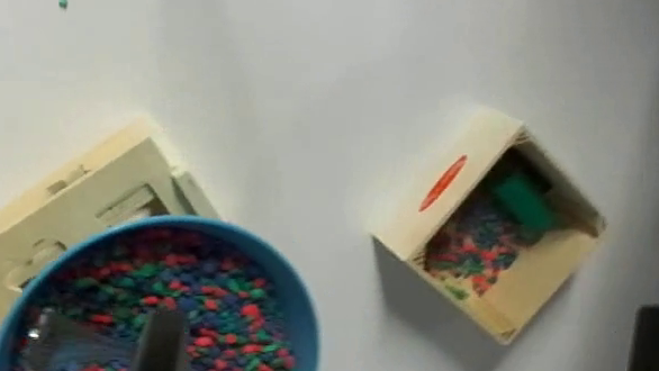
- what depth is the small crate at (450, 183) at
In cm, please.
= 64
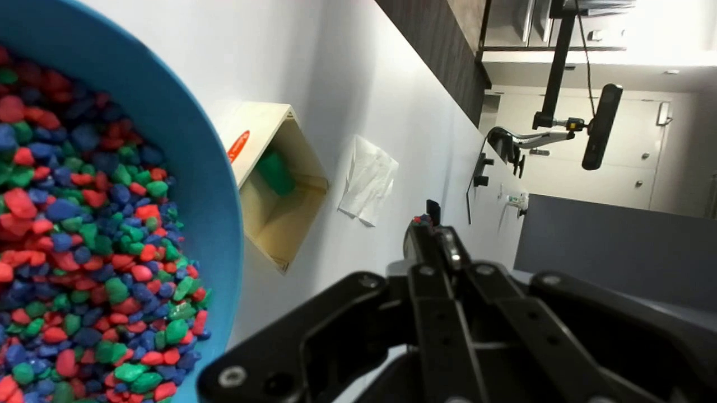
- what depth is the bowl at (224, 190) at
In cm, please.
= 18
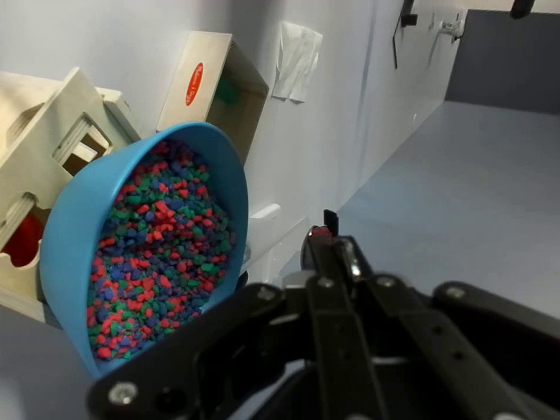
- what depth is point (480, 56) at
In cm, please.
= 345
